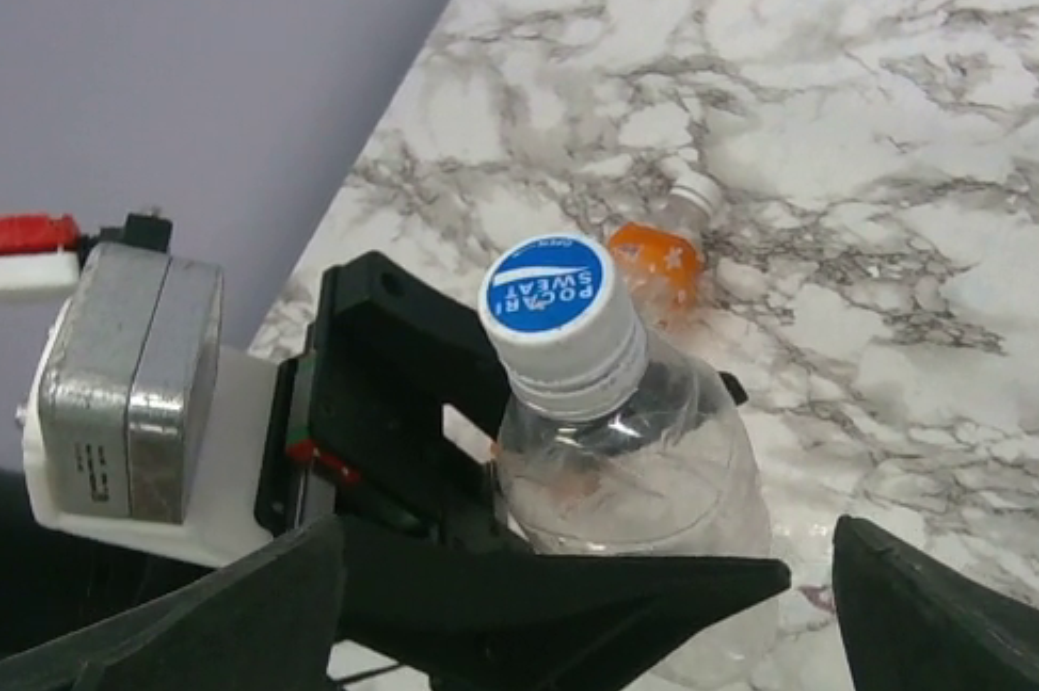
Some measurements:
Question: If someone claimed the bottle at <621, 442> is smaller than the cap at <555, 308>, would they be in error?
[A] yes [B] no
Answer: A

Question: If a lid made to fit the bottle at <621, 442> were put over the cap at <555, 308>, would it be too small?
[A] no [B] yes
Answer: A

